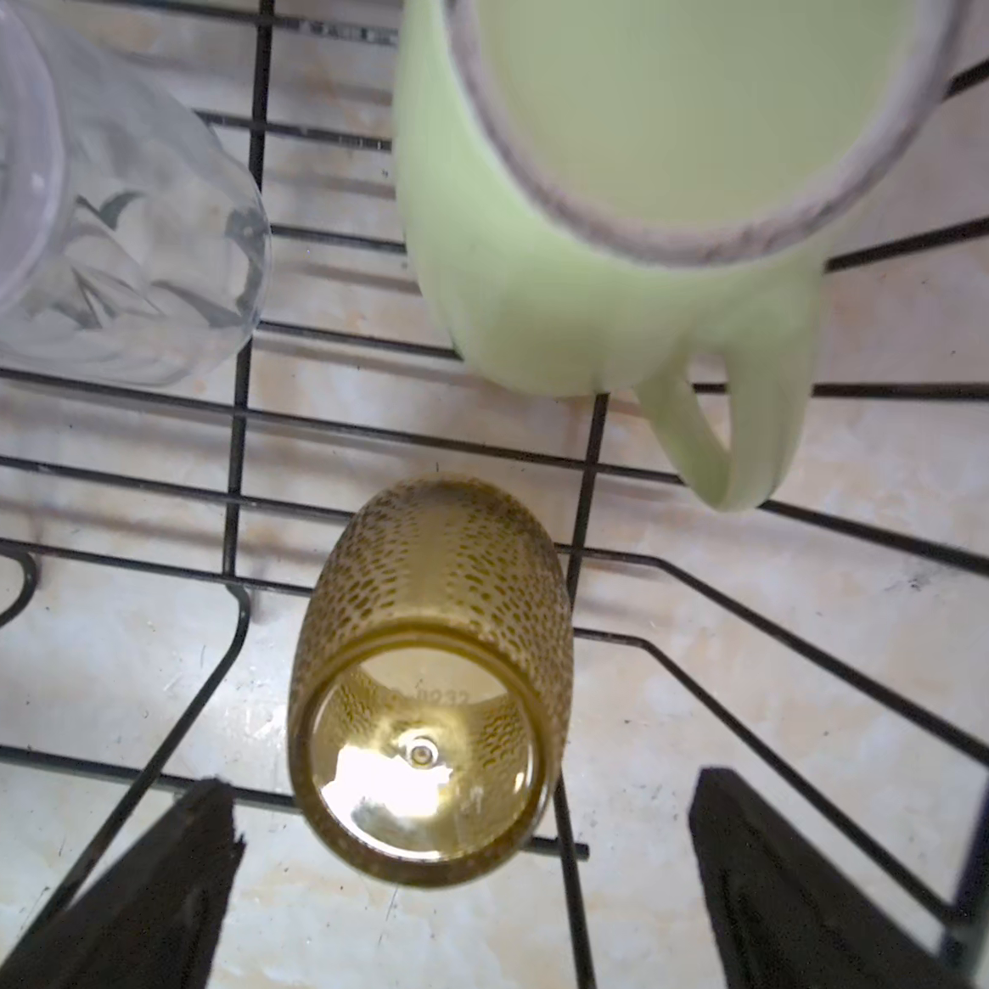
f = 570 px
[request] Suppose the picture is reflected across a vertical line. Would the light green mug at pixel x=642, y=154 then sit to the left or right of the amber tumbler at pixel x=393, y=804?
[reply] Left
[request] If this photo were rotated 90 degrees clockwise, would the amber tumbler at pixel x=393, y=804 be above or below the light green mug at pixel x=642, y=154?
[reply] Above
